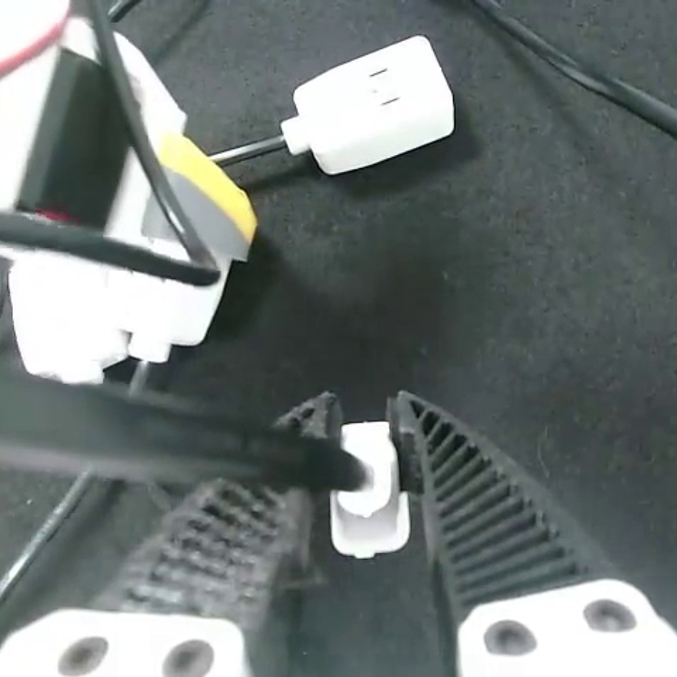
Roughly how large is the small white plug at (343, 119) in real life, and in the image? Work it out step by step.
True size ≈ 5.6 cm
Opposite edges: (286, 142), (445, 80)
Size in the image = √((445 − 286)² + (142 − 80)²) = 171 px
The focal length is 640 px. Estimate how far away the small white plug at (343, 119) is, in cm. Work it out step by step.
Depth = focal length × true size / size in the image = 640 × 5.6 / 171 = 21.0 cm
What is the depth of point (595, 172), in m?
0.213
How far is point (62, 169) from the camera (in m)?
0.133
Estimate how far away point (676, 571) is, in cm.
17.8
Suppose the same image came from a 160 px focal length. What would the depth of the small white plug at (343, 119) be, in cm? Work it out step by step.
Depth = focal length × true size / size in the image = 160 × 5.6 / 171 = 5.2 cm
